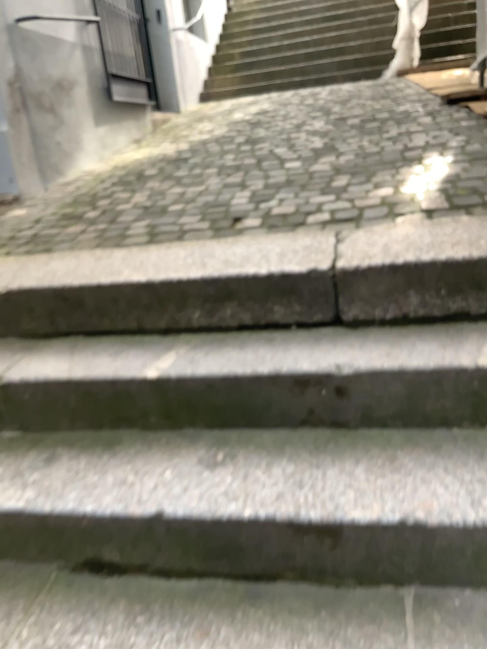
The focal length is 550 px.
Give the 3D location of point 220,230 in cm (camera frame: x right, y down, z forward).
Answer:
(-8, -32, 200)

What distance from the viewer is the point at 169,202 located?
248 cm

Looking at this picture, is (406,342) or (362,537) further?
(406,342)

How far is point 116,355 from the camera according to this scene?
5.04 feet

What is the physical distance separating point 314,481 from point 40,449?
740 mm

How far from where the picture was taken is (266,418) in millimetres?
1332

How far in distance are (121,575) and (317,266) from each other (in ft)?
2.91

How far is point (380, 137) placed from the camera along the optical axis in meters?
3.16

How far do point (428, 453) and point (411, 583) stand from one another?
0.86 feet

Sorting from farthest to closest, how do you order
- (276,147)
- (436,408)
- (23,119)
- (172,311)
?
(276,147)
(23,119)
(172,311)
(436,408)

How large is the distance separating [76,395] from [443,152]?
207cm

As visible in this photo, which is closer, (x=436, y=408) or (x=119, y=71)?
(x=436, y=408)

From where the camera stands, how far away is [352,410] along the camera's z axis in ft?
4.19

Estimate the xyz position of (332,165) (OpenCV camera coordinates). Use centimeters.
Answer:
(45, -76, 272)

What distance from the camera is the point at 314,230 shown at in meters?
1.84

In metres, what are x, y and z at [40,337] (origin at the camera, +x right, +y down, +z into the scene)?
(-0.63, 0.06, 1.72)

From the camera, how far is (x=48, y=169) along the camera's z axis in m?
3.12

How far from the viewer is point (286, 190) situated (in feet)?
7.84

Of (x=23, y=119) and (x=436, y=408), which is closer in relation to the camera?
(x=436, y=408)

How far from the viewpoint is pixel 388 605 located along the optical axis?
3.42 ft

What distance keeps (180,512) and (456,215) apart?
1.31 metres

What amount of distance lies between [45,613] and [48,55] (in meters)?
3.06

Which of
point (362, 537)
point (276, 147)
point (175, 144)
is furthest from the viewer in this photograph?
point (175, 144)
